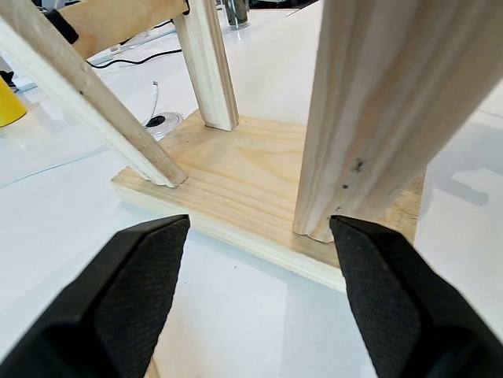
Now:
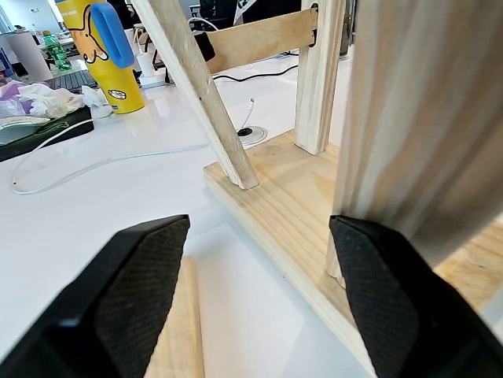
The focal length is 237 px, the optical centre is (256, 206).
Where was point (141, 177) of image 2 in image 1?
[45, 198]
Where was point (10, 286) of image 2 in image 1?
out of view
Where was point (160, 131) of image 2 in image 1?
[55, 138]
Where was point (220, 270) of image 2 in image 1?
hidden
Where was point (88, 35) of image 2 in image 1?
out of view
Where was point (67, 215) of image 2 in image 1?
out of view
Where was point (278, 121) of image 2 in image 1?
[192, 102]
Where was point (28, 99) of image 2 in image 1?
out of view
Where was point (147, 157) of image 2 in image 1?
[46, 172]
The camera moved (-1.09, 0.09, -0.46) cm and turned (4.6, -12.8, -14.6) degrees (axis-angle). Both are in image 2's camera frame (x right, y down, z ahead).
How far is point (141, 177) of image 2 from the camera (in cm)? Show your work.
Same point in image 1: (45, 198)
Lens distortion: small
Corrected for the turn = (45, 198) rotated by (-4.6, 12.8, 14.6) degrees = (131, 178)
Shift in x = 131 − 141 = -10 px
Pixels from centre = 131 − 256 = -125 px
Depth = (focal length × move right − pixels from centre × move ahead) / shift = (237 × (-1.09) − (-125) × (-0.46)) / (-10) = (-258.33 − 57.5) / (-10) = -315.83 / (-10) = 31.6 cm
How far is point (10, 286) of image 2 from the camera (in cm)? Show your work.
Same point in image 1: out of view, so can't triangulate
Depth ≈ 20.4 cm
